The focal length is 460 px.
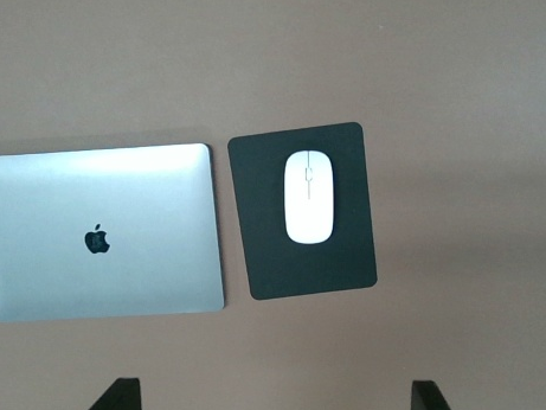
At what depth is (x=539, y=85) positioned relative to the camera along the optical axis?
0.533m

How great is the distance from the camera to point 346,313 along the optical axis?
1.928ft

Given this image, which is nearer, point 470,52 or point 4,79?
point 470,52

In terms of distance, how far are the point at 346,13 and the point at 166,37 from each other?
210 millimetres

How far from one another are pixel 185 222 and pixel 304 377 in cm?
26.0

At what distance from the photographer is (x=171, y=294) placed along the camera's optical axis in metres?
0.592

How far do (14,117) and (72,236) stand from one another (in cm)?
15.6

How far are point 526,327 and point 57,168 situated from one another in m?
0.631

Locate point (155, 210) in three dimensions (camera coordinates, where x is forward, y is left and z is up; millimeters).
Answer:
(575, 143, -7)

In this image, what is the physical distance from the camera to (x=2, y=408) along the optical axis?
2.080 ft

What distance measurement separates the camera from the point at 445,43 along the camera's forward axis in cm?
53.3

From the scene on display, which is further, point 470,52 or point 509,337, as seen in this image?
point 509,337

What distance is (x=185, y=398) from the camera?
0.617m

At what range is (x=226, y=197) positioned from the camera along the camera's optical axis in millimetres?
575

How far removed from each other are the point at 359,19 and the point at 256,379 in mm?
471

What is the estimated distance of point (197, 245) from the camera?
57.9 cm

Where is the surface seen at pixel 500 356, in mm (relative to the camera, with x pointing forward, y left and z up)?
(583, -305, -202)

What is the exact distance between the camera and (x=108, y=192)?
0.576 meters

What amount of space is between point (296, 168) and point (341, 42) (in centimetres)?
15.6

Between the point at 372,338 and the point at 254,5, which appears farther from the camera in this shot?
the point at 372,338

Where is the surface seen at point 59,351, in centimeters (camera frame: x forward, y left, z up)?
(61.7, 28.3, -19.5)
